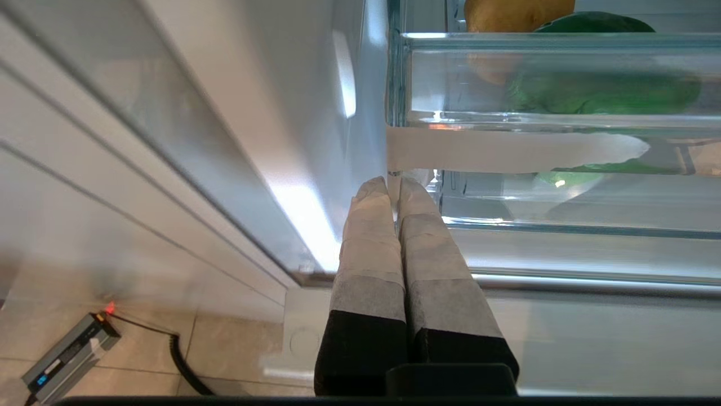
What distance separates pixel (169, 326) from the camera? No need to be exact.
Roughly 927 mm.
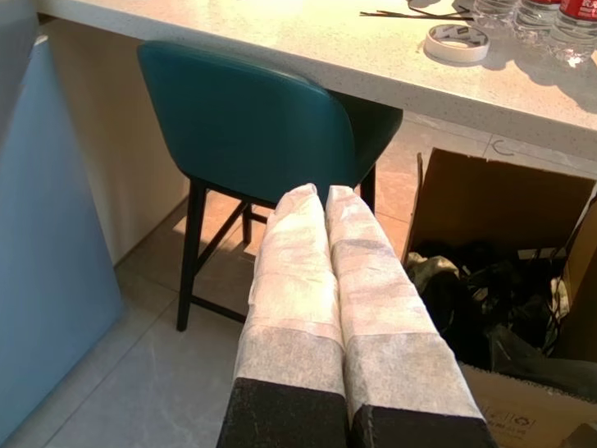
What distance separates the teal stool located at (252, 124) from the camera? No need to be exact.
Roughly 794 mm.
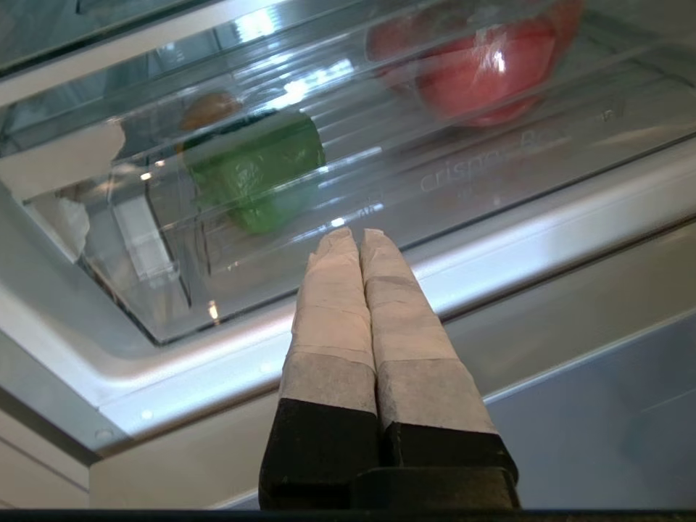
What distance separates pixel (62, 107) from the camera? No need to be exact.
Roughly 191 mm.
